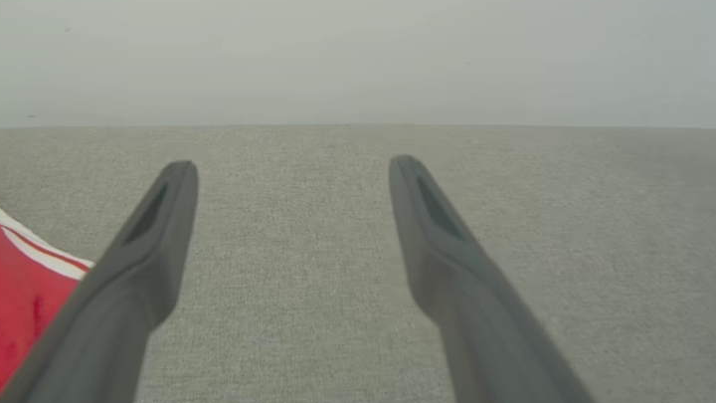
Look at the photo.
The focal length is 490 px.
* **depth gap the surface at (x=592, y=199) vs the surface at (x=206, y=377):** 15.2 cm
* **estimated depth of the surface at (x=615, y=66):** 66.5 cm
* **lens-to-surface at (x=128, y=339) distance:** 7.2 cm
